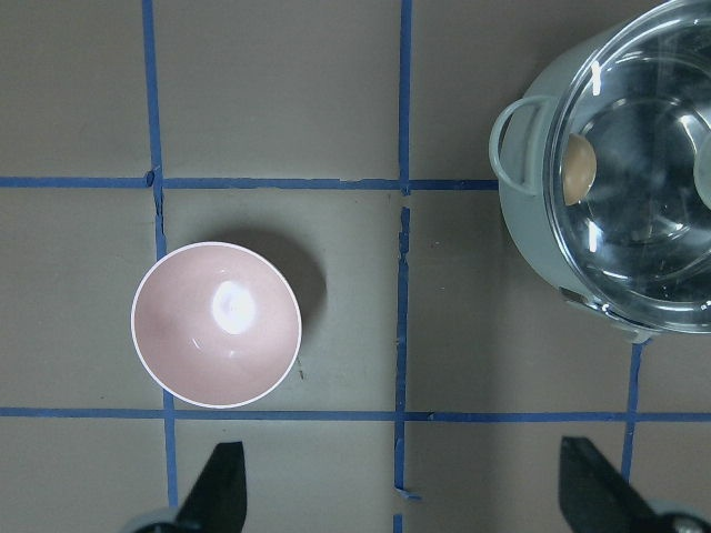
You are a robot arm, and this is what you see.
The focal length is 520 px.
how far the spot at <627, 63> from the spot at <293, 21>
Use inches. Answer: approx 11.5 inches
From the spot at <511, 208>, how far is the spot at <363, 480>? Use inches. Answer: Roughly 12.7 inches in a straight line.
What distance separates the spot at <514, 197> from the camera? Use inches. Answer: 16.6 inches or so.
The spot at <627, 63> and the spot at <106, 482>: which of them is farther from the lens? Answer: My answer is the spot at <106, 482>.
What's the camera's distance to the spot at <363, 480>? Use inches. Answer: Estimated at 21.5 inches.
